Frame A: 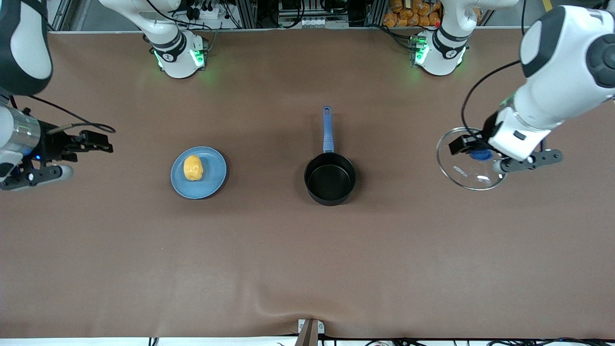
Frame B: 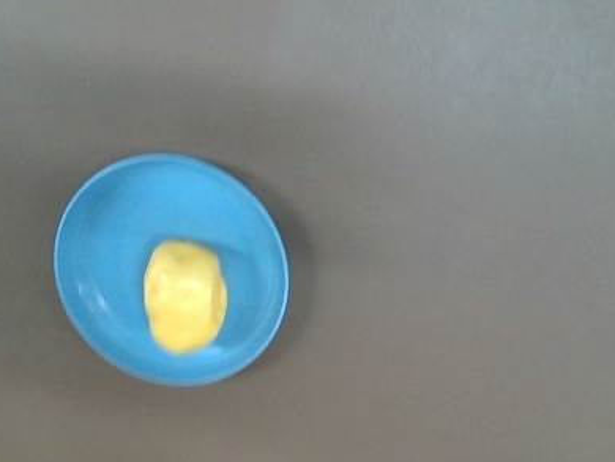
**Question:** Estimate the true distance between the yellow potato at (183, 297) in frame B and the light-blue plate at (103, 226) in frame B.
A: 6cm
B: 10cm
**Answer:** B

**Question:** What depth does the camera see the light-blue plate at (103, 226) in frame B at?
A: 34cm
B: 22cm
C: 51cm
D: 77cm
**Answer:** C

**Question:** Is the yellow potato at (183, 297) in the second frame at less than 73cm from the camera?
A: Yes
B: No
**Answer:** A

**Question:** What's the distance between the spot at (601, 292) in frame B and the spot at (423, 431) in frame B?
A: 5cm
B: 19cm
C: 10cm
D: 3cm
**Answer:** B

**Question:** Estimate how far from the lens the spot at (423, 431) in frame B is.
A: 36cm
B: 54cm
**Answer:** B

